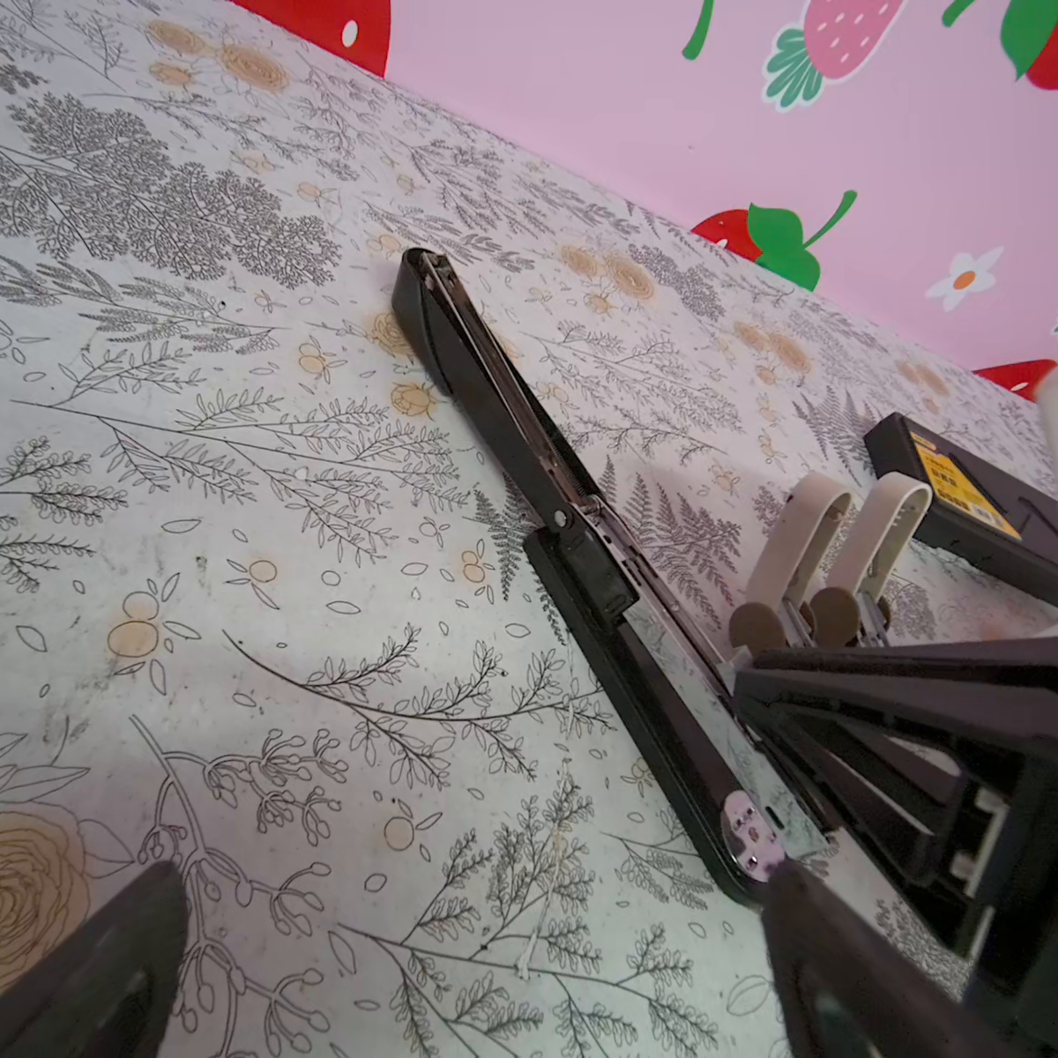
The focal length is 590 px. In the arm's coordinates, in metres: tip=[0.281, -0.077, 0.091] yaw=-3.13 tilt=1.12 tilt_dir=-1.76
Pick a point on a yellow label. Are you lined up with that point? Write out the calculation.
Yellow label: pixel (953, 490)
Spot straight below the gripper: (353, 943)
Gap right in the picture: about 0.365 m
Gap up in the picture: about 0.242 m
Picture right, in the arm's axes = (cos(yaw), sin(yaw)) = (cos(-3.13), sin(-3.13)) = (-1.000, -0.012)
Picture up, in the arm's axes = (-sin(yaw), cos(yaw)) = (0.012, -1.000)
Move = gap right * picture right + gap up * picture up = 0.365 * (-1.000, -0.012) + 0.242 * (0.012, -1.000) = (-0.362, -0.246) m
Target = tip + move = (0.281, -0.077) + (-0.362, -0.246) = (-0.081, -0.323) m
Length of the move = sqrt((-0.362)^2 + (-0.246)^2) = 0.438 m
Lined up (within 0.02 m)? 0.438 >= 0.02, so no
